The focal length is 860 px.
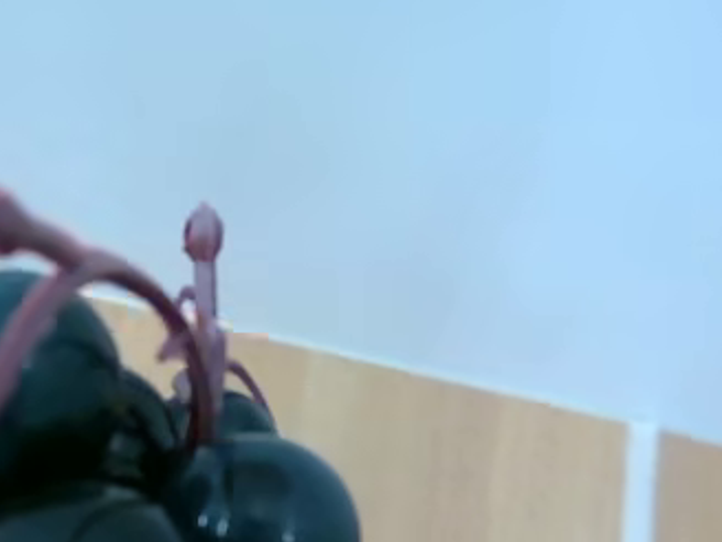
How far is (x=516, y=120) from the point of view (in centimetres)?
22.7

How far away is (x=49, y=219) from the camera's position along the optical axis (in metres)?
0.31

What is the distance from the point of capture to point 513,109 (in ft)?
0.74

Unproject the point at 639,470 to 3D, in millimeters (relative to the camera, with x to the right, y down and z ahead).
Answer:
(114, 82, 355)

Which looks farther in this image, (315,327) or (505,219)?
(315,327)

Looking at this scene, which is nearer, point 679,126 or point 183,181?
point 679,126

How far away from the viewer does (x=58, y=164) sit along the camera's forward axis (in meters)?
0.28

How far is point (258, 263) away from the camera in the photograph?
31.2 centimetres

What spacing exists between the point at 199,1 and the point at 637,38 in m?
0.10

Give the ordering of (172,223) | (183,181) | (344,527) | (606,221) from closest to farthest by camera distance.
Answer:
(344,527) < (606,221) < (183,181) < (172,223)

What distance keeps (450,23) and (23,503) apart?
0.498 feet

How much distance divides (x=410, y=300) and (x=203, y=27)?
134 millimetres

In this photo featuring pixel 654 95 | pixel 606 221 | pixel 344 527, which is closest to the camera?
pixel 344 527

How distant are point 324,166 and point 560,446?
0.17 metres

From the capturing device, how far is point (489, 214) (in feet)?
0.86

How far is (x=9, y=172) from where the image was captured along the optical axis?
29.2cm

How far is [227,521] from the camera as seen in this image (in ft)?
0.32

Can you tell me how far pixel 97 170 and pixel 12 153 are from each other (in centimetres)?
3.0

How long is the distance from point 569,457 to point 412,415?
0.07 m

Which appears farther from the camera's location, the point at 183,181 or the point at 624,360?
the point at 624,360

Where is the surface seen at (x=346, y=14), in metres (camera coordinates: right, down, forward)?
(-0.004, -0.059, 0.207)

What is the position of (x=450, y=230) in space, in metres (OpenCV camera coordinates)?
(0.027, -0.012, 0.273)

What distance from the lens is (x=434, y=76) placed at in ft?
0.72
